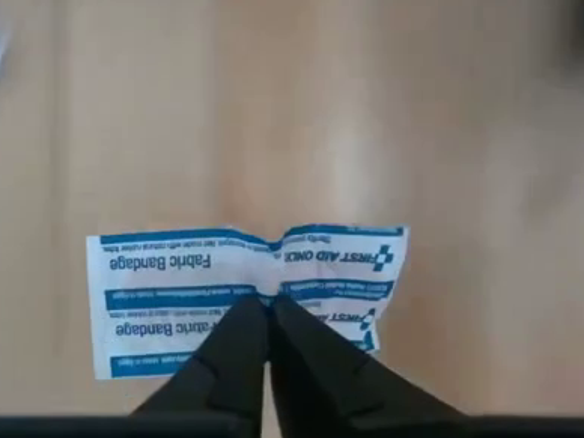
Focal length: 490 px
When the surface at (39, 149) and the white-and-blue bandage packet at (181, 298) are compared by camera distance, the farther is the surface at (39, 149).
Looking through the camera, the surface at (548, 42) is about 0.16 m away.
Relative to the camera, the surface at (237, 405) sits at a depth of 0.06 m.
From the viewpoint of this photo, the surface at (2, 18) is 0.14 m away.
